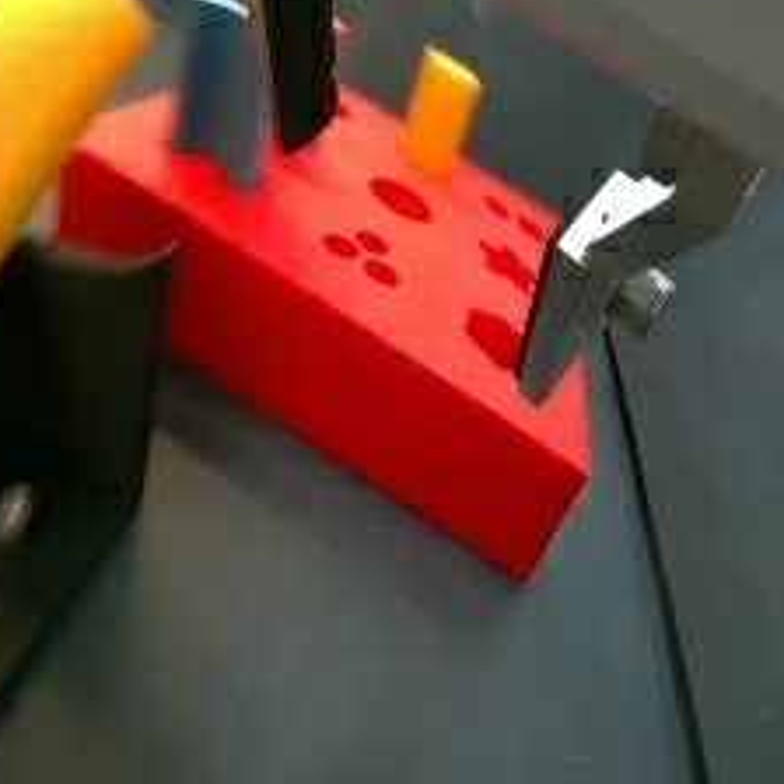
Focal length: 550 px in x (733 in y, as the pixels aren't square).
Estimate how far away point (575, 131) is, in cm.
51.0
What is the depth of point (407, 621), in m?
0.193
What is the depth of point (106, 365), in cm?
15.7
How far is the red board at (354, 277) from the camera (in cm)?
21.7
